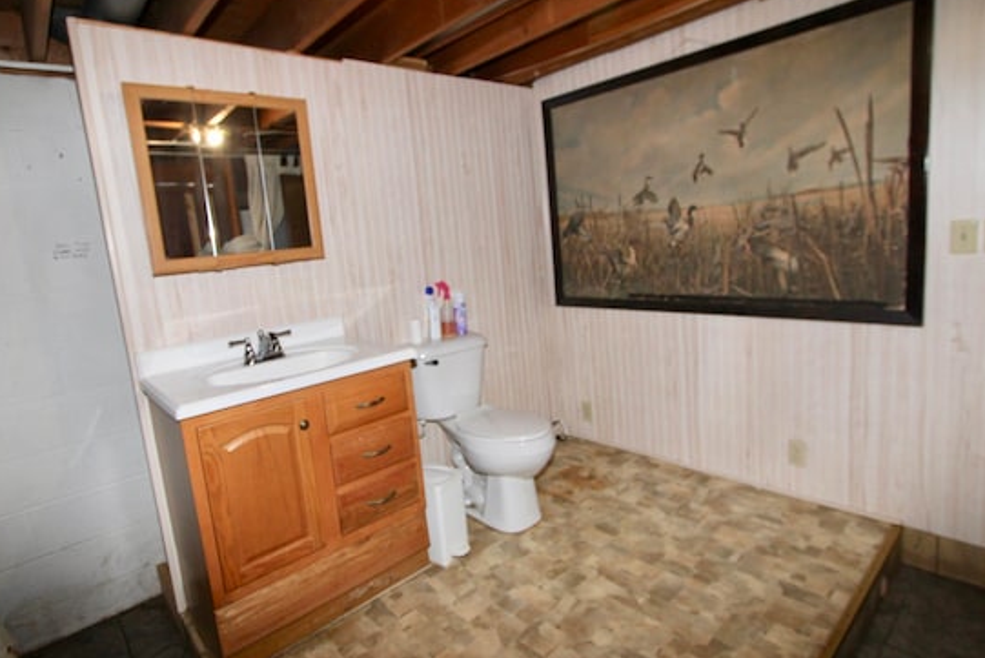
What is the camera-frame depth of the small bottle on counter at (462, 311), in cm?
275.4
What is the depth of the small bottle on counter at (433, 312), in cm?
267.2
